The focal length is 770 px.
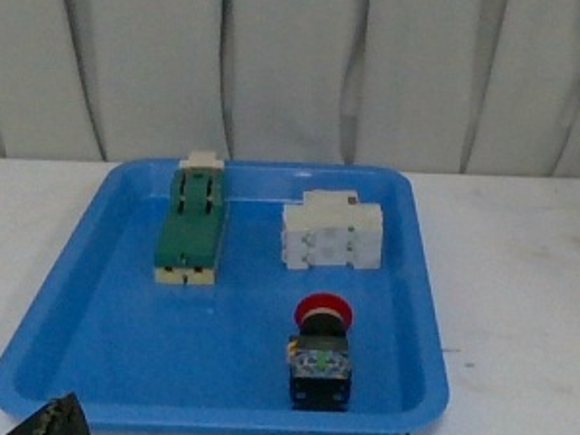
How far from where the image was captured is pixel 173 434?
0.45 m

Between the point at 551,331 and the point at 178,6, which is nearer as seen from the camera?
the point at 551,331

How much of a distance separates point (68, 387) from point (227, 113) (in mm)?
321

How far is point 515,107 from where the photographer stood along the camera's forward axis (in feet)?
2.29

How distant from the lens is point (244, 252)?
0.62 meters

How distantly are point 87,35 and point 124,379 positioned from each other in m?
0.33

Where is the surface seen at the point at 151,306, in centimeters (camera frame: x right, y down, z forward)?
(-9.8, 6.4, 55.2)

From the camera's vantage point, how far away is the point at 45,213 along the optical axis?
2.194 ft

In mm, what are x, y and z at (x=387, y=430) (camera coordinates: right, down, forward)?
(52, 114, 409)

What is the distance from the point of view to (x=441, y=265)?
60.6 centimetres

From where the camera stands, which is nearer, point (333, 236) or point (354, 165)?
point (333, 236)

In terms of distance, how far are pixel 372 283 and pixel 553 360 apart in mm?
144

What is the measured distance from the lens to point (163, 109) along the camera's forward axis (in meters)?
0.70

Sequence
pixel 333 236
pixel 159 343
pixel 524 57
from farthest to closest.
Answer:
pixel 524 57
pixel 333 236
pixel 159 343

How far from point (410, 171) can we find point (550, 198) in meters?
0.13

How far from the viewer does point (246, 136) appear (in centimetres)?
71.9

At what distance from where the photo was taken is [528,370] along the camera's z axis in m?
0.50
